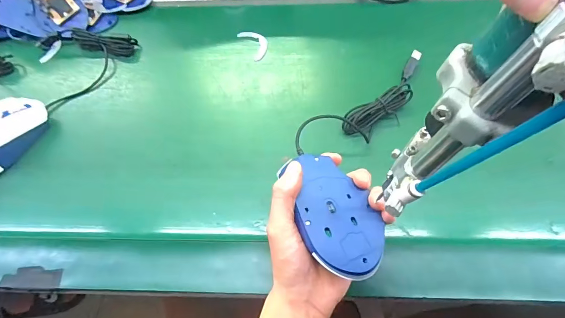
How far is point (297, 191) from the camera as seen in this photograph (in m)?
0.27

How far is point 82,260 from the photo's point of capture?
336 millimetres

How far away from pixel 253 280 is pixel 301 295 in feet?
0.23

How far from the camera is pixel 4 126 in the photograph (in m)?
0.40

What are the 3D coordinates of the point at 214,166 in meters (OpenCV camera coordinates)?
(-0.087, 0.009, 0.401)

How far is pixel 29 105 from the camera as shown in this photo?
42.9cm

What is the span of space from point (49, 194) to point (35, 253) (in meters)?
0.08

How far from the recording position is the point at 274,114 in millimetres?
428

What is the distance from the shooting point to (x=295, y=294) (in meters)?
0.27

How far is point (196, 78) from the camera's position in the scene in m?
0.47

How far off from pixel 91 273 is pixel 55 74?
1.118ft

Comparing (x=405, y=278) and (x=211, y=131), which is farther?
(x=211, y=131)

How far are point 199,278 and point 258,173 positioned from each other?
0.14 m

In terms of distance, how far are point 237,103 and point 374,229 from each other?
0.872 ft

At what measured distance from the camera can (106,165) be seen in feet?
1.36

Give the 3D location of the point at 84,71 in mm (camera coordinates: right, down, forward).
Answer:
(-309, -137, 489)

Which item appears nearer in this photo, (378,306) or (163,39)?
(163,39)

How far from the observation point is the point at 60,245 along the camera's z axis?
0.35 meters

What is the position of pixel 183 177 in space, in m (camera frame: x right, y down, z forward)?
(-0.126, 0.024, 0.399)

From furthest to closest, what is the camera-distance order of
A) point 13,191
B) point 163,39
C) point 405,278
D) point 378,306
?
point 378,306, point 163,39, point 13,191, point 405,278

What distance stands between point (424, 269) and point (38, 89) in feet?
1.91

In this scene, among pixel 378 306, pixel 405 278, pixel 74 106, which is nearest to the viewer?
pixel 405 278

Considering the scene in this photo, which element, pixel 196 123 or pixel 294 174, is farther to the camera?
pixel 196 123
